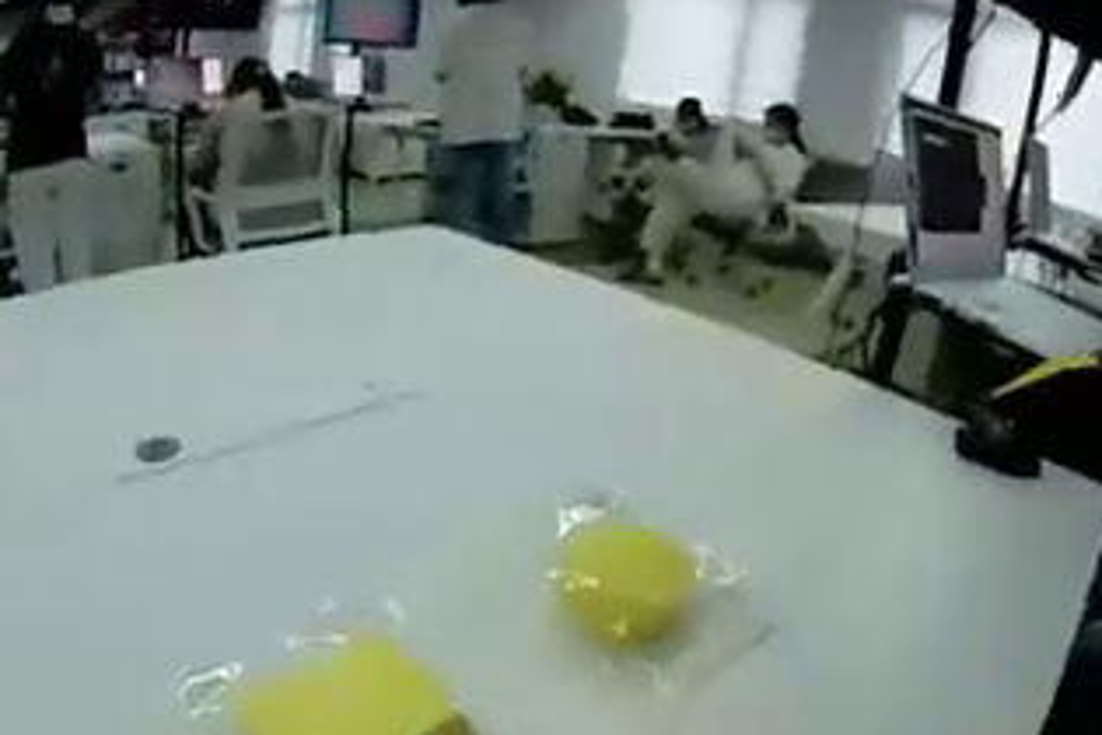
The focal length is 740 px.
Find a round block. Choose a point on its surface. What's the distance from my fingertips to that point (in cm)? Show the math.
Where the fingertips would meet: pixel (613, 720), depth: about 12.4 cm
Round block: pixel (627, 579), depth: about 40.6 cm
Forward = object depth - fingertip depth = 40.6 - 12.4 = 28.2 cm
Right of the fingertips: about 0.3 cm
Down from the fingertips: about 3.0 cm
Total distance = sqrt(forward^2 + right^2 + down^2) = sqrt(28.2^2 + 0.3^2 + 3.0^2) = 28.4 cm
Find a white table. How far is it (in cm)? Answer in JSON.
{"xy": [15, 645], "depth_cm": 30.3}
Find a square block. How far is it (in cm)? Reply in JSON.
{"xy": [348, 719], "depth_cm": 28.3}
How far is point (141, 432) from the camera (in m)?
0.529
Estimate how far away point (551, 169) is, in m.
4.238
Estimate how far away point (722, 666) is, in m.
0.405
